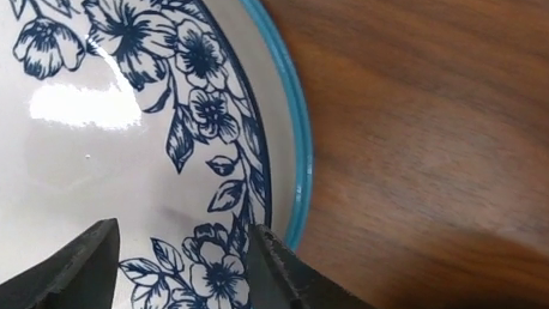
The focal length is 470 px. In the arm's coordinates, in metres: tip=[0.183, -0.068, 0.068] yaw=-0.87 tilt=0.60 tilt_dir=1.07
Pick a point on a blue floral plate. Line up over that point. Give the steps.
Blue floral plate: pixel (41, 67)
Going straight down, the gripper lands at: (190, 222)
Offset right in the image ~ -0.052 m
Offset up in the image ~ 0.050 m
Image right, in the arm's axes = (cos(yaw), sin(yaw)) = (cos(-0.87), sin(-0.87)) = (0.645, -0.764)
Image up, in the arm's axes = (-sin(yaw), cos(yaw)) = (0.764, 0.645)
Move = offset right * image right + offset up * image up = -0.052 * (0.645, -0.764) + 0.050 * (0.764, 0.645) = (0.005, 0.072) m
Goal = tip + move = (0.183, -0.068) + (0.005, 0.072) = (0.188, 0.004) m
Length of the move = sqrt(0.005**2 + 0.072**2) = 0.072 m
Lined up before moving (within 0.02 m)? 0.072 >= 0.02, so no
